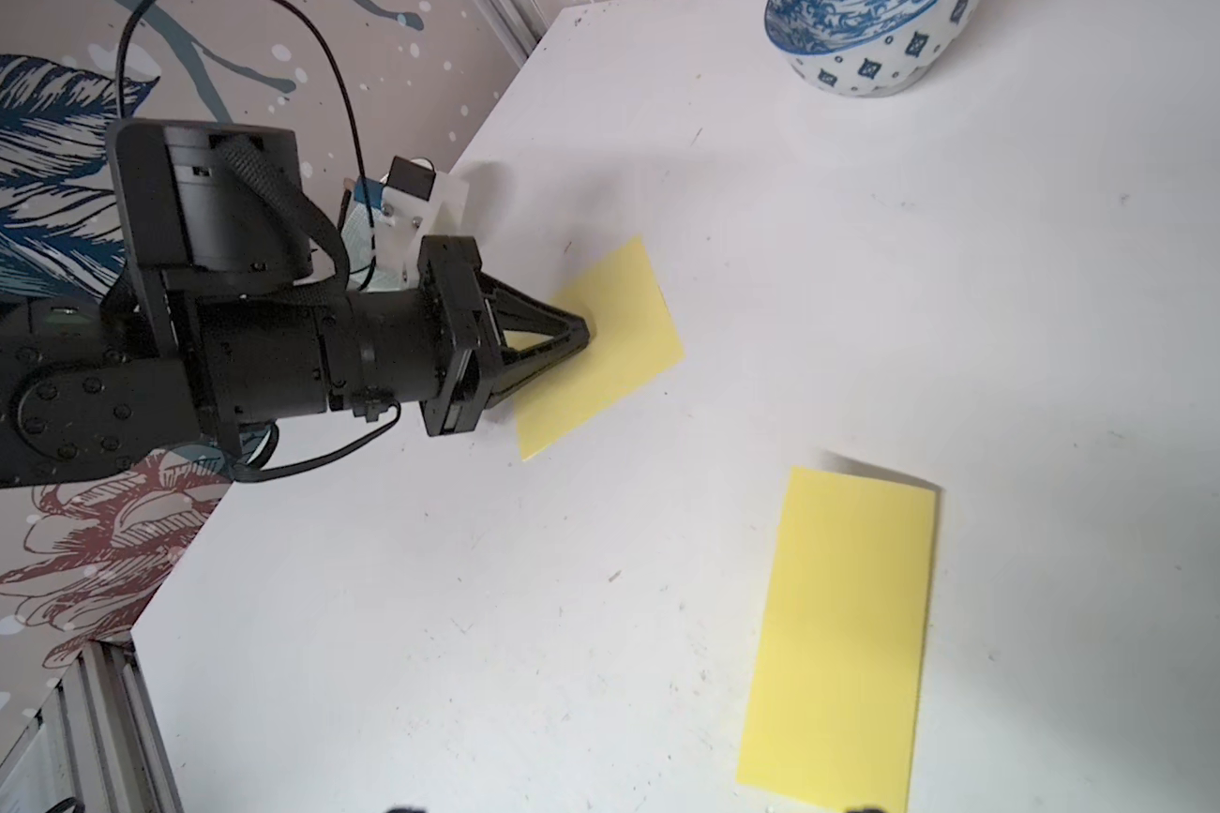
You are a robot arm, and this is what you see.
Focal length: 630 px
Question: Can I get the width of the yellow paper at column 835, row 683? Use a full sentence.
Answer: Measured across, the yellow paper at column 835, row 683 comes to 5.9 cm.

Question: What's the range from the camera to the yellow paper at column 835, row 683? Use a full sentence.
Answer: The range from the camera to the yellow paper at column 835, row 683 is 23.9 cm.

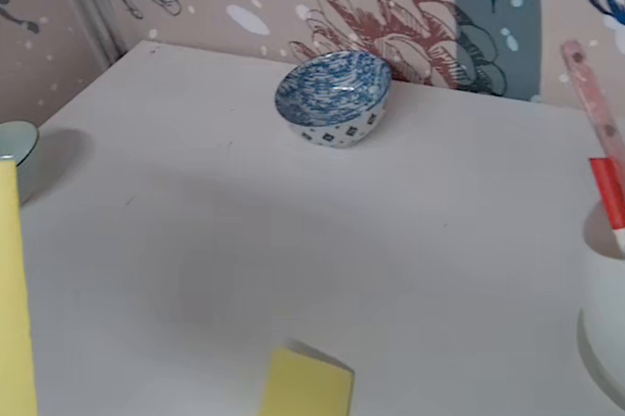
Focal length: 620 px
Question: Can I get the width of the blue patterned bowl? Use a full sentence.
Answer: Measured across, the blue patterned bowl comes to 11.5 cm.

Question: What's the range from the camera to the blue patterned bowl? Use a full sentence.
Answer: The range from the camera to the blue patterned bowl is 66.5 cm.

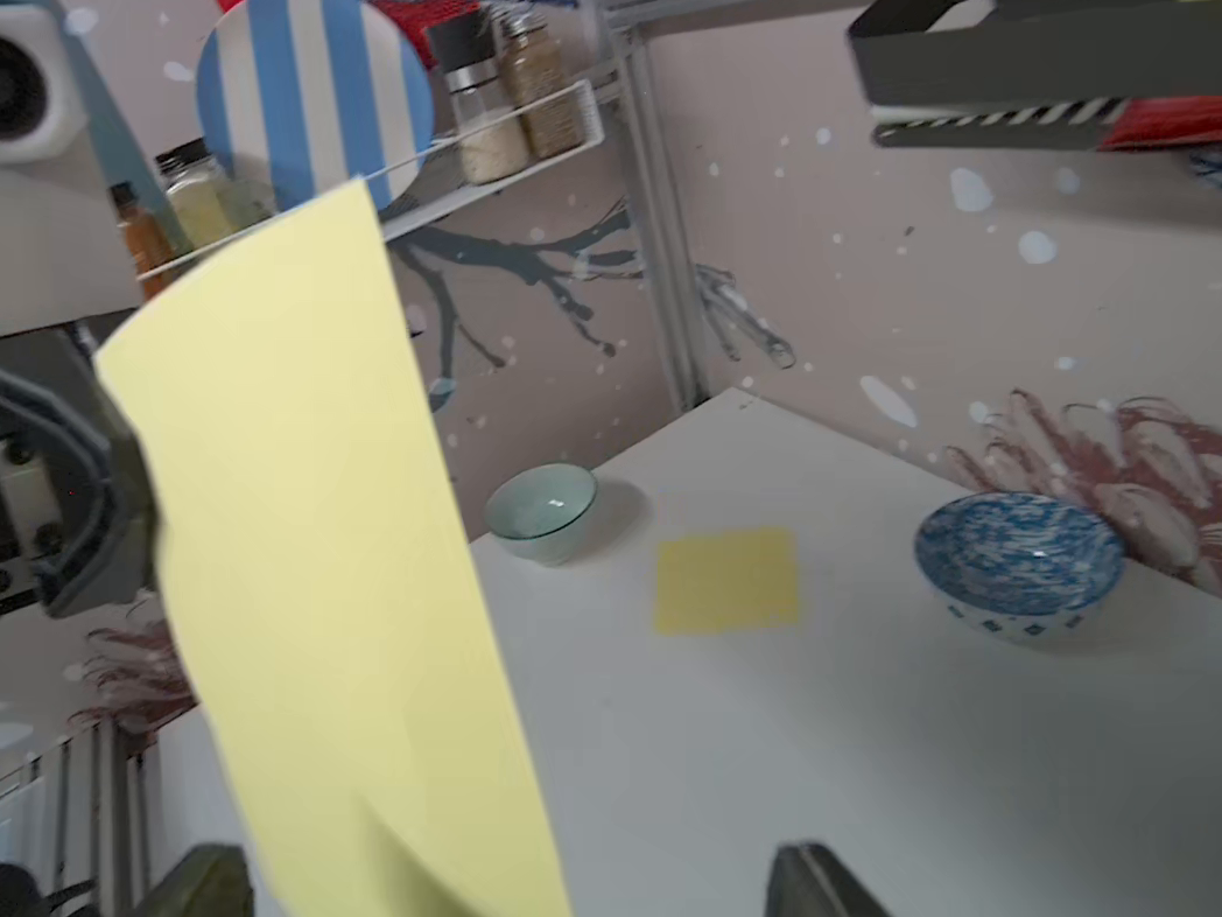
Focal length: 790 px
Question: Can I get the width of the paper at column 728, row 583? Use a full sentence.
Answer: Measured across, the paper at column 728, row 583 comes to 11.7 cm.

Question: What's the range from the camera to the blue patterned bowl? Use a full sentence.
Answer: The range from the camera to the blue patterned bowl is 56.8 cm.

